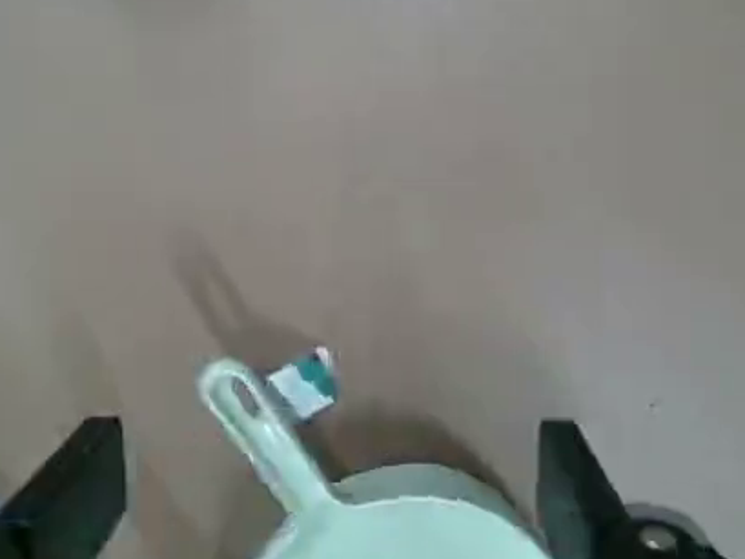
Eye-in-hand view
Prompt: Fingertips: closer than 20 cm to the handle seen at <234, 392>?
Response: No.

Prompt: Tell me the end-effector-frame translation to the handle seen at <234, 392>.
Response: Left by 8.4 cm, down by 10.5 cm, forward by 27.5 cm.

